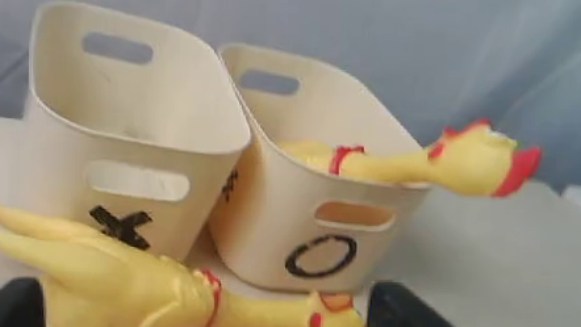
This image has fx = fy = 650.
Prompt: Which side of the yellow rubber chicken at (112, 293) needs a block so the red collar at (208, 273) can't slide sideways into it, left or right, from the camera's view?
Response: right

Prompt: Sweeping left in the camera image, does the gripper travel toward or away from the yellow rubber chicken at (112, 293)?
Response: toward

